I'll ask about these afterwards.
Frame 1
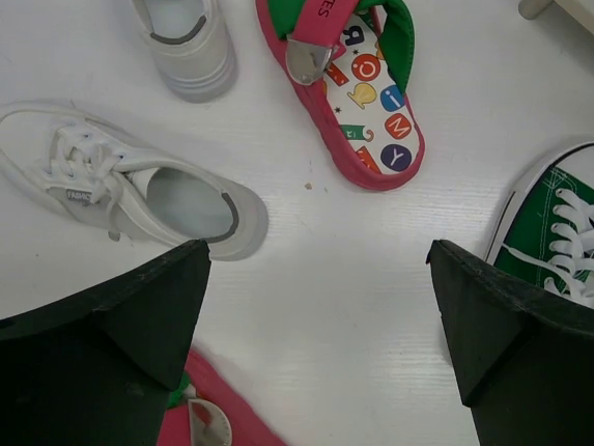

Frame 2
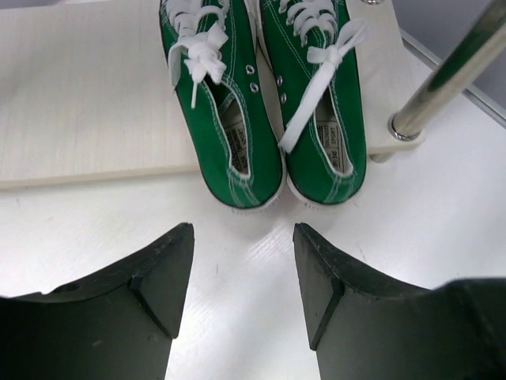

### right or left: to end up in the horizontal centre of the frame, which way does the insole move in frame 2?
left

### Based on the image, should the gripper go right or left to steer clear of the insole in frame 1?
right

